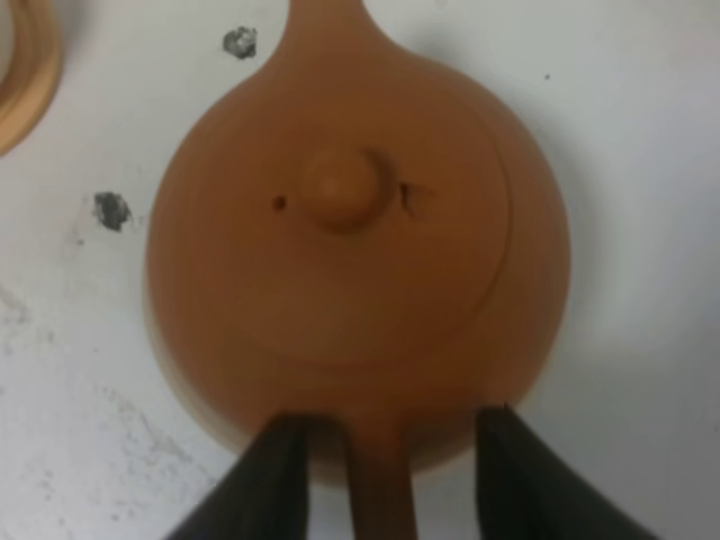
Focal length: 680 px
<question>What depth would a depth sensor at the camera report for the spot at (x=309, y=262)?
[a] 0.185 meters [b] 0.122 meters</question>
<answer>[b] 0.122 meters</answer>
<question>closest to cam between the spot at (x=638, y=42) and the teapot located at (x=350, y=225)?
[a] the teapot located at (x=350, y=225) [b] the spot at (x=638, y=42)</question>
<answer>[a] the teapot located at (x=350, y=225)</answer>
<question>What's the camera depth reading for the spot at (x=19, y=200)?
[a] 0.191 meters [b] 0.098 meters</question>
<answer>[a] 0.191 meters</answer>
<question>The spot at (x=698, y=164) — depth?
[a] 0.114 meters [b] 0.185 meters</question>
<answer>[b] 0.185 meters</answer>
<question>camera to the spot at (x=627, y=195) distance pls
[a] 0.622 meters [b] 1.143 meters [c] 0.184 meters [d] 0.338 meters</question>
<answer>[c] 0.184 meters</answer>
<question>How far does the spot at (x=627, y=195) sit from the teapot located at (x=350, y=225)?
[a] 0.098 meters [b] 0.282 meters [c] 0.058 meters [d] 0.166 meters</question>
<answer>[a] 0.098 meters</answer>
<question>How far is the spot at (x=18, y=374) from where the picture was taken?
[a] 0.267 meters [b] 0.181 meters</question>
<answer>[b] 0.181 meters</answer>
